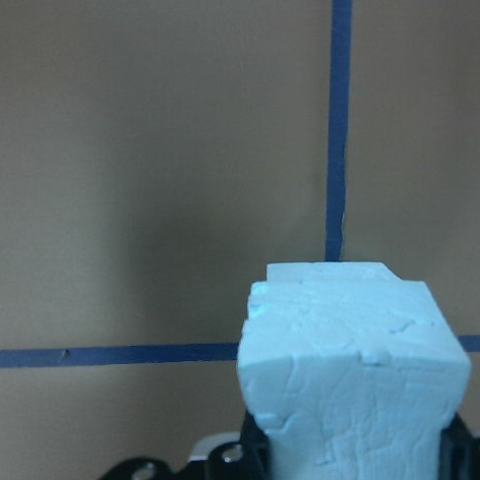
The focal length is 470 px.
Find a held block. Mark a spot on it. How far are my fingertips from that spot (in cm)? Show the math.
Where the fingertips would meet: pixel (344, 406), depth ≈ 16.0 cm
Held block: pixel (351, 369), depth ≈ 12.6 cm
Forward = object depth - fingertip depth = 12.6 - 16.0 = -3.4 cm
Right of the fingertips ≈ -0.1 cm
Down from the fingertips ≈ -2.2 cm
Total distance = sqrt(forward^2 + right^2 + down^2) = sqrt((-3.4)^2 + (-0.1)^2 + (-2.2)^2) = 4.1 cm
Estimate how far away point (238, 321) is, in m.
0.251
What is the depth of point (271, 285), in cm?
16.2
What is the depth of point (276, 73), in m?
0.233
